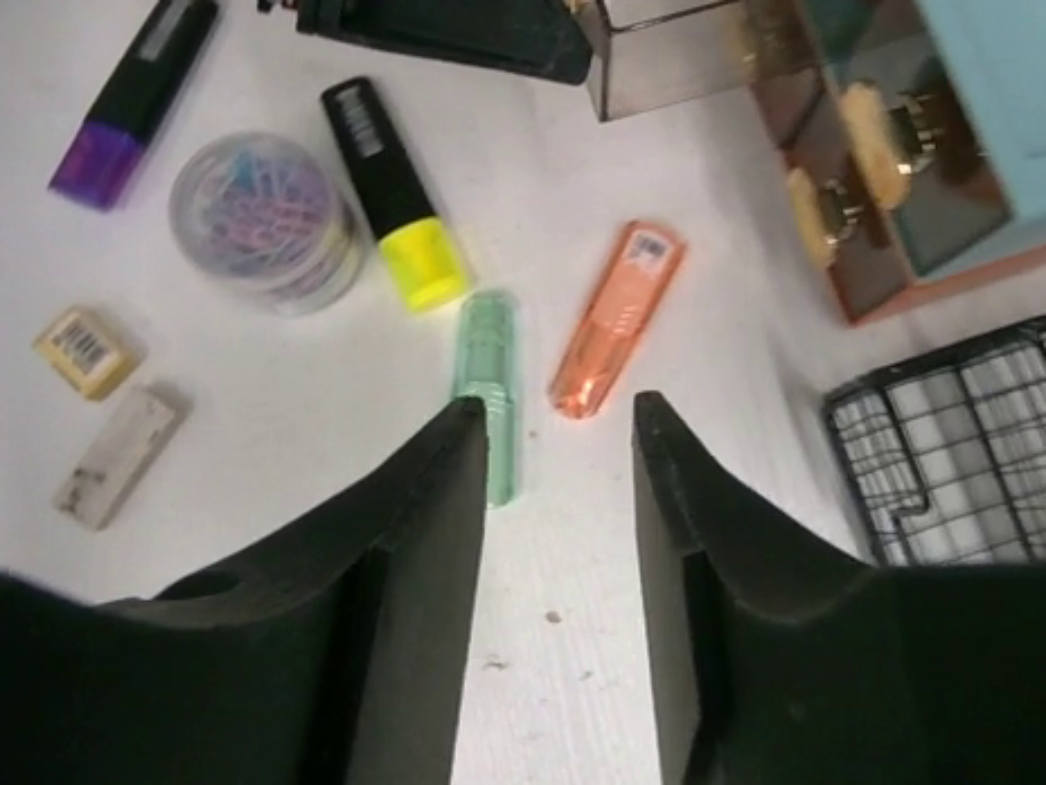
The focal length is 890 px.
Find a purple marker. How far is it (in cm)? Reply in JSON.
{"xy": [127, 113], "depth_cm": 36.5}
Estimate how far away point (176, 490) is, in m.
0.346
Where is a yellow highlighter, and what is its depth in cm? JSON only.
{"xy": [418, 249], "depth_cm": 35.5}
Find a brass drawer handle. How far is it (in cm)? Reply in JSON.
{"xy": [828, 215], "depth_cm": 32.9}
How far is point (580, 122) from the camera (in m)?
0.386
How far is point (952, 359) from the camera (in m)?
0.366
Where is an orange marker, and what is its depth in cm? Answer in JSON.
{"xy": [648, 253], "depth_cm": 36.0}
